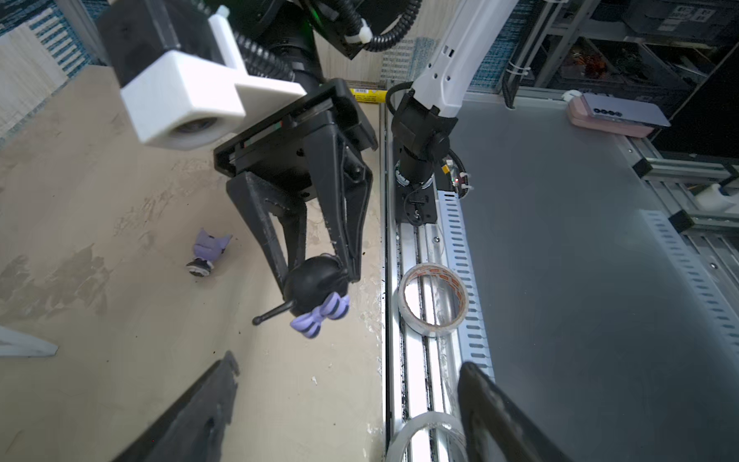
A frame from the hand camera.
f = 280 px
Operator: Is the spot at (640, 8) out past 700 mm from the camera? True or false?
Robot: true
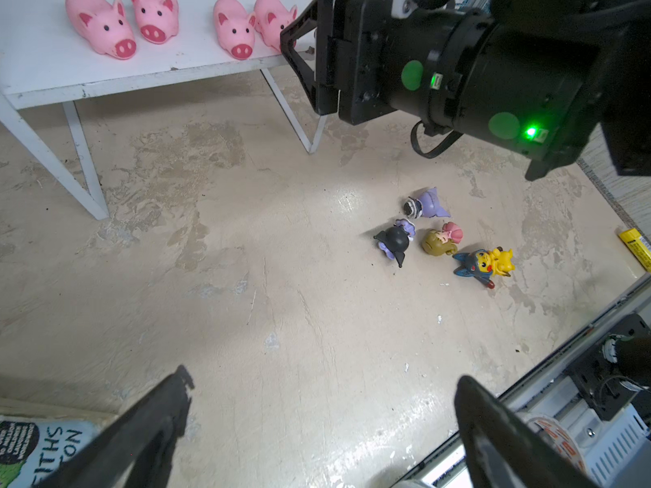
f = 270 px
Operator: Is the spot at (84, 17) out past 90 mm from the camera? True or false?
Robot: true
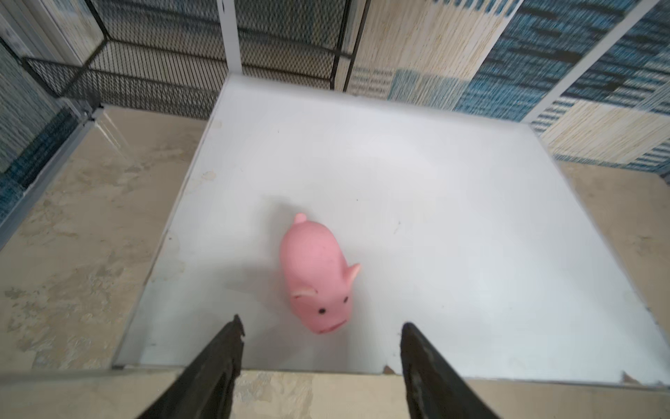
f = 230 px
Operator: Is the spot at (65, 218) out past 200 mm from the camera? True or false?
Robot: true
